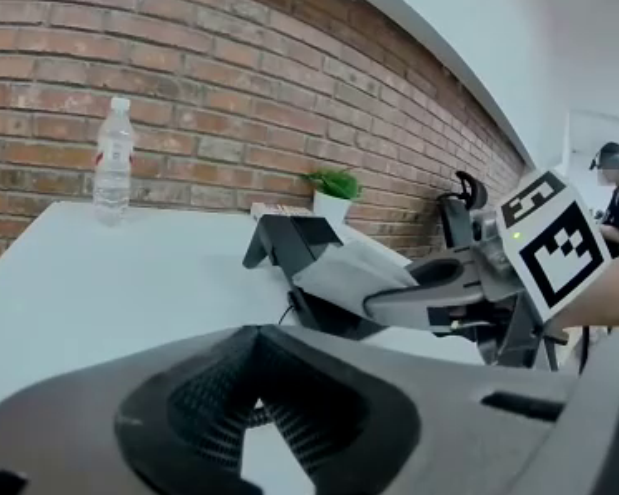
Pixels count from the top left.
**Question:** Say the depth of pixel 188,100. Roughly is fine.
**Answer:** 44 centimetres.

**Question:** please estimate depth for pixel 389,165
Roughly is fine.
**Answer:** 90 centimetres or so.

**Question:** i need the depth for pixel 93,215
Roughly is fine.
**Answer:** Roughly 37 centimetres.

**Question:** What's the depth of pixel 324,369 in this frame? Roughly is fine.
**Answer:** It's about 8 centimetres away.

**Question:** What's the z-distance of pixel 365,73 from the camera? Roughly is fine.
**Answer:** About 68 centimetres from the camera.

